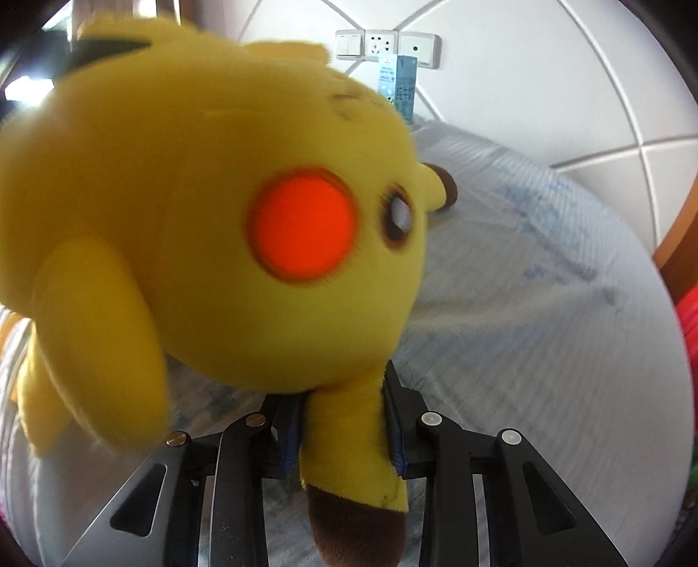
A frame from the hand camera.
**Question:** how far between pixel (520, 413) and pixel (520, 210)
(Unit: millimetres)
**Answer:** 209

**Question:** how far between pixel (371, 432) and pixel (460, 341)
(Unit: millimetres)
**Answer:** 90

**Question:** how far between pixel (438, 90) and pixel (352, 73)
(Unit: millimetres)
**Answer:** 225

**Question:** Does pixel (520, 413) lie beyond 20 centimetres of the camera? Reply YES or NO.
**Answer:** NO

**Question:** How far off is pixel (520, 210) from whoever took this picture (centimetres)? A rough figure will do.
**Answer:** 23

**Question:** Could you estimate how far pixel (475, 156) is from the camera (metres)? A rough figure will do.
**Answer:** 0.30

